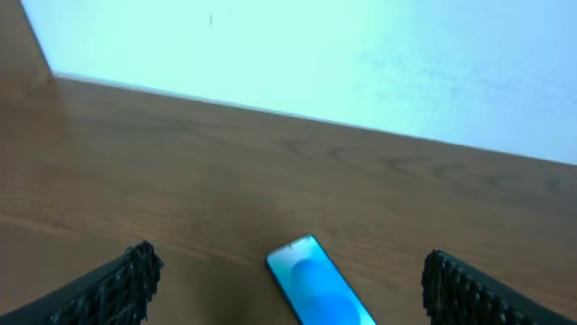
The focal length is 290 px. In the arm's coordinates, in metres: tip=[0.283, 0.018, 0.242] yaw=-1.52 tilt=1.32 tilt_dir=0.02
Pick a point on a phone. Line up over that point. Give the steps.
Phone: pixel (323, 299)
Spot straight below the gripper: below the image
Gap right in the image: about 0.071 m
Gap up in the image: about 0.104 m
Image right, in the arm's axes = (cos(yaw), sin(yaw)) = (cos(-1.52), sin(-1.52)) = (0.051, -0.999)
Image up, in the arm's axes = (-sin(yaw), cos(yaw)) = (0.999, 0.051)
Move = gap right * image right + gap up * image up = 0.071 * (0.051, -0.999) + 0.104 * (0.999, 0.051) = (0.108, -0.066) m
New position = tip + move = (0.283, 0.018) + (0.108, -0.066) = (0.391, -0.048) m
Length of the move = sqrt(0.108^2 + (-0.066)^2) = 0.127 m
Lined up already (within 0.02 m)? 0.127 >= 0.02, so no
